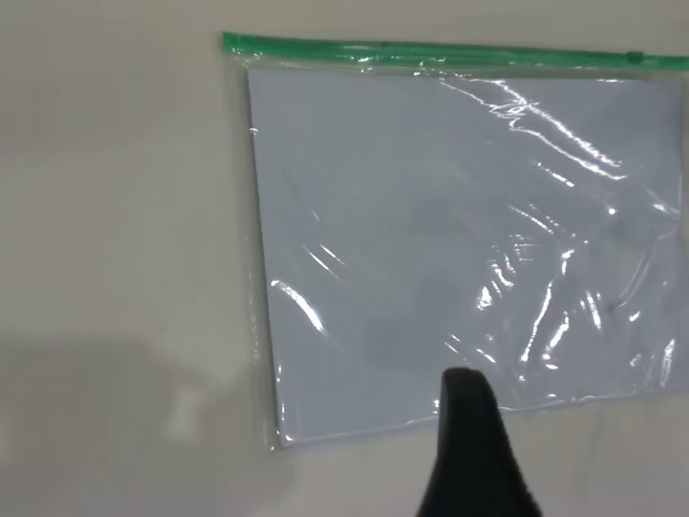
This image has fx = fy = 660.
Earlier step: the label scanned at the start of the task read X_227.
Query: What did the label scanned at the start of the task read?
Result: The label read X_227.
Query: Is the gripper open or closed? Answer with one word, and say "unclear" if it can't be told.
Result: Unclear
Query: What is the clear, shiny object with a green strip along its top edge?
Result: A clear plastic zip pouch
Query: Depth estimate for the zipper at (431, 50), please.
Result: roughly 15.5 inches
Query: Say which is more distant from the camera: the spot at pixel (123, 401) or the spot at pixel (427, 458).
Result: the spot at pixel (427, 458)
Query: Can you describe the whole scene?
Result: A clear plastic pouch with a green strip along its top lies on a plain, pale surface, with a flat grey sheet or stack inside it. Bright reflections show on the wrinkled plastic. A dark, blurry finger-like shape reaches in from the bottom edge, and soft shadows fall on the surface at the lower left.
